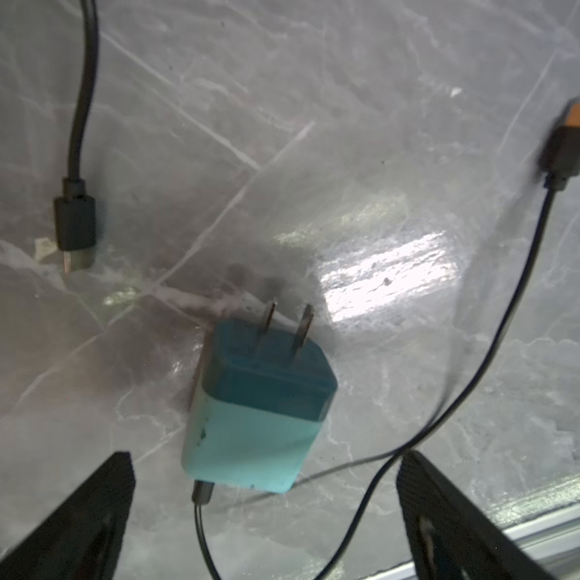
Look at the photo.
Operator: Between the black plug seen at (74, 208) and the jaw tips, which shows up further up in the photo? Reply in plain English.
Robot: The black plug seen at (74, 208) is further up in the photo.
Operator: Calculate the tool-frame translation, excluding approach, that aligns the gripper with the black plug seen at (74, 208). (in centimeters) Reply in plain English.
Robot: The alignment correction needed for the black plug seen at (74, 208) in the gripper frame is 5.4 cm to the left and 6.5 cm up.
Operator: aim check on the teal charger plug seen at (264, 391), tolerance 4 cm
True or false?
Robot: true
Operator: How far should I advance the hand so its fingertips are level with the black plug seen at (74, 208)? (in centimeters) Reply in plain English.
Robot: For the fingertips to be even with the black plug seen at (74, 208), the arm must advance 2.7 cm.
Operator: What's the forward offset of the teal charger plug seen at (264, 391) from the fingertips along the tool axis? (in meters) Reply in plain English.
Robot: Along where the gripper points, the separation between its tips and the teal charger plug seen at (264, 391) is 0.010 m.
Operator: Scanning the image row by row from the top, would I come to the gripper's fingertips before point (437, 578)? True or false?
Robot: True.
